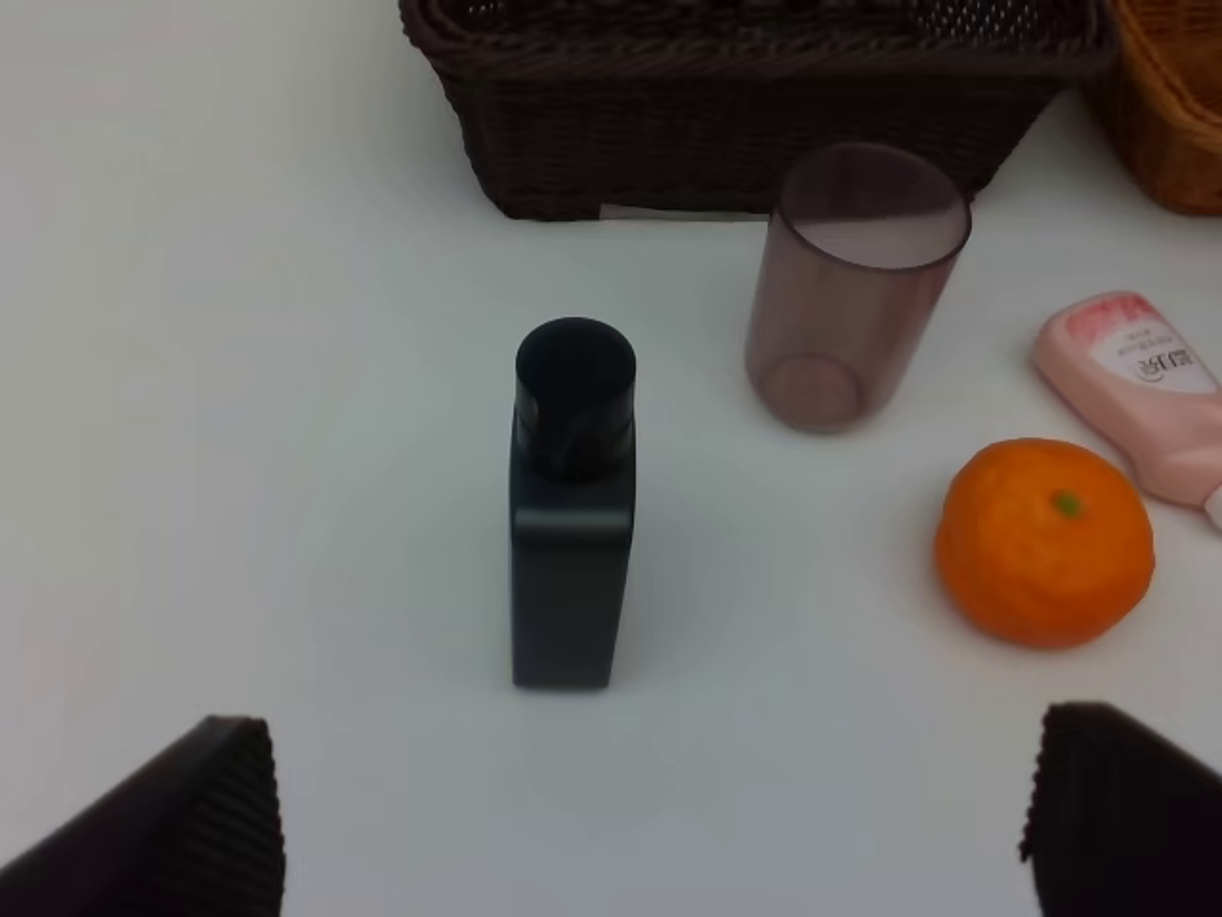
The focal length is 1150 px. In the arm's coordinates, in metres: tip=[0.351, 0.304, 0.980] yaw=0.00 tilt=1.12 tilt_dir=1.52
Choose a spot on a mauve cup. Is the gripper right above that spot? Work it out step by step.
Mauve cup: pixel (850, 287)
Where the gripper would land: below the picture
Gap right in the picture ≈ 0.090 m
Gap up in the picture ≈ 0.240 m
Picture right, in the arm's axes = (cos(yaw), sin(yaw)) = (cos(0.00), sin(0.00)) = (1.000, 0.000)
Picture up, in the arm's axes = (-sin(yaw), cos(yaw)) = (0.000, 1.000)
Move = gap right · picture right + gap up · picture up = 0.090 · (1.000, 0.000) + 0.240 · (0.000, 1.000) = (0.090, 0.240) m
New position = tip + move = (0.351, 0.304) + (0.090, 0.240) = (0.441, 0.544) m
Distance to move = √(0.090² + 0.240²) = 0.256 m
Lined up (within 0.02 m)? 0.256 ≥ 0.02, so no
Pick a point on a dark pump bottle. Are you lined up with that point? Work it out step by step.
Dark pump bottle: pixel (573, 516)
Where the gripper would land: below the picture
Gap right in the picture ≈ -0.001 m
Gap up in the picture ≈ 0.126 m
Picture right, in the arm's axes = (cos(yaw), sin(yaw)) = (cos(0.00), sin(0.00)) = (1.000, 0.000)
Picture up, in the arm's axes = (-sin(yaw), cos(yaw)) = (0.000, 1.000)
Move = gap right · picture right + gap up · picture up = -0.001 · (1.000, 0.000) + 0.126 · (0.000, 1.000) = (-0.001, 0.126) m
New position = tip + move = (0.351, 0.304) + (-0.001, 0.126) = (0.350, 0.430) m
Distance to move = √((-0.001)² + 0.126²) = 0.126 m
Lined up (within 0.02 m)? 0.126 ≥ 0.02, so no
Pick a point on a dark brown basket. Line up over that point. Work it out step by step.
Dark brown basket: pixel (747, 96)
Where the gripper would land: below the picture
Gap right in the picture ≈ 0.065 m
Gap up in the picture ≈ 0.360 m
Picture right, in the arm's axes = (cos(yaw), sin(yaw)) = (cos(0.00), sin(0.00)) = (1.000, 0.000)
Picture up, in the arm's axes = (-sin(yaw), cos(yaw)) = (0.000, 1.000)
Move = gap right · picture right + gap up · picture up = 0.065 · (1.000, 0.000) + 0.360 · (0.000, 1.000) = (0.065, 0.360) m
New position = tip + move = (0.351, 0.304) + (0.065, 0.360) = (0.416, 0.664) m
Distance to move = √(0.065² + 0.360²) = 0.366 m
Lined up already (within 0.02 m)? 0.366 ≥ 0.02, so no
